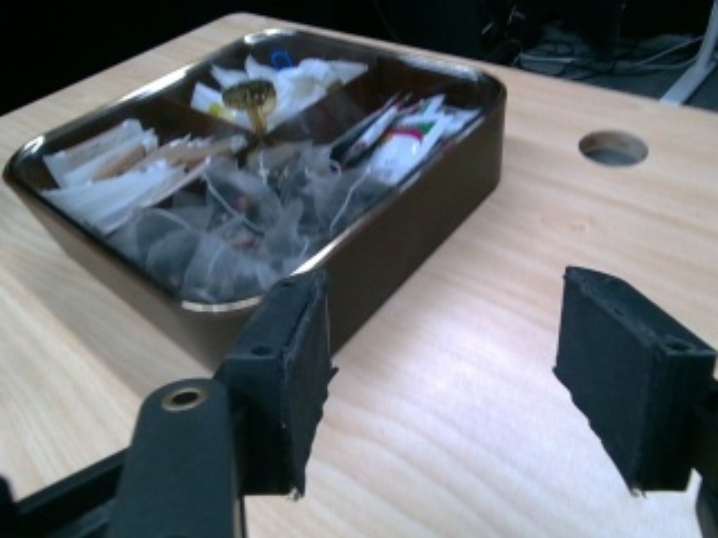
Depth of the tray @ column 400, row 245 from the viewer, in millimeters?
269
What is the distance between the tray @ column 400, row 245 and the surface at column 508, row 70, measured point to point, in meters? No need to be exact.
0.29
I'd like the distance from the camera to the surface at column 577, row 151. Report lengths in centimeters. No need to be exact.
36
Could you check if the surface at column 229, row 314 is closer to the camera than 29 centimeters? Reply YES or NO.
YES
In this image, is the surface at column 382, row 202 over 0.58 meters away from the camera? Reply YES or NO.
NO
